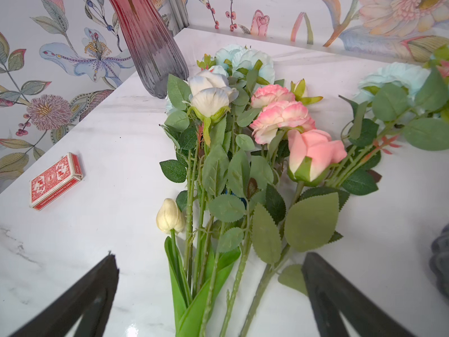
For a time-of-flight sensor at the lens, would the pink rose near (283, 114) or the bloom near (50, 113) return its echo earlier? Choose the pink rose near (283, 114) or the bloom.
A: the bloom
B: the pink rose
B

In a horizontally flipped copy of this photo, which side of the pink rose near (283, 114) would the bloom be on: left or right?
A: left
B: right
B

Which direction should a lid resting on the pink rose near (283, 114) be shifted in the image to cover the bloom instead, left or right?
A: right
B: left
B

